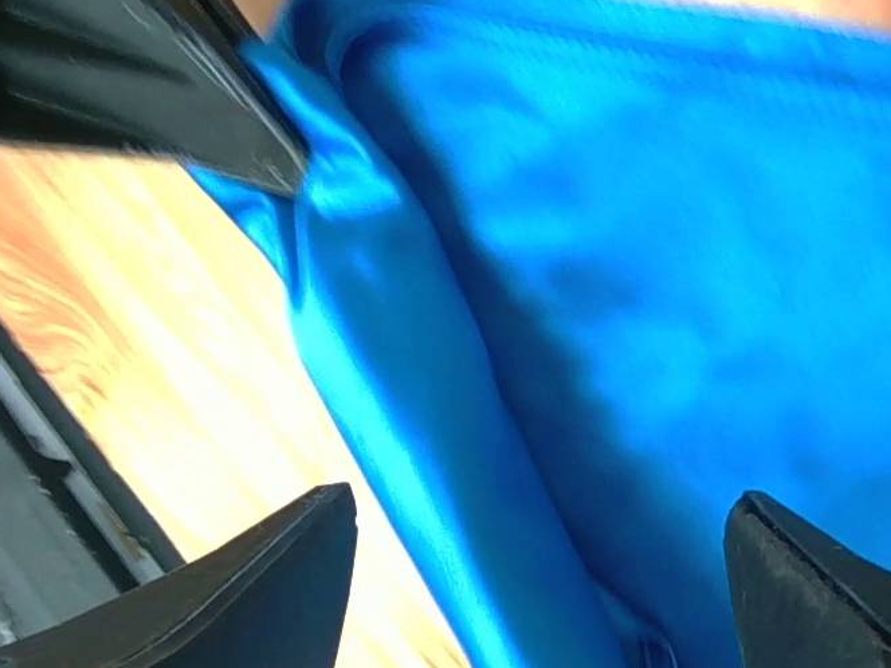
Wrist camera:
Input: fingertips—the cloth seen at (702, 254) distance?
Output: Approximately 8.0 cm.
